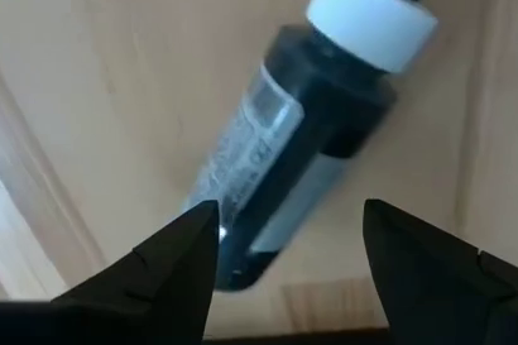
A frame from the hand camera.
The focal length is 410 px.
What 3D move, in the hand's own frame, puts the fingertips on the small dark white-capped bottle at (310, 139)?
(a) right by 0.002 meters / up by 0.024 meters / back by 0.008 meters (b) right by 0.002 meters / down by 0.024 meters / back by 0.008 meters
(a) right by 0.002 meters / up by 0.024 meters / back by 0.008 meters
